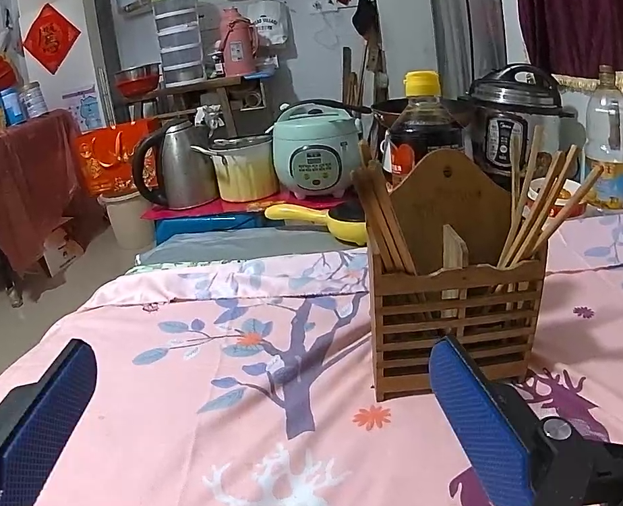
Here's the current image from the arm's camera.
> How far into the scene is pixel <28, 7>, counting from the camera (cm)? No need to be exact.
It's roughly 172 centimetres from the lens.
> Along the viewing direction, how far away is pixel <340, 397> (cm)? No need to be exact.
Depth: 35 centimetres.
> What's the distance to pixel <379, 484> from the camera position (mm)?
Depth: 254 millimetres.
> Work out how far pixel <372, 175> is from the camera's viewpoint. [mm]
About 251 millimetres from the camera.
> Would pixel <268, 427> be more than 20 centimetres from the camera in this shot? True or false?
True.
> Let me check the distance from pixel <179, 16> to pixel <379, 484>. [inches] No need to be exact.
Best guess: 86 inches.
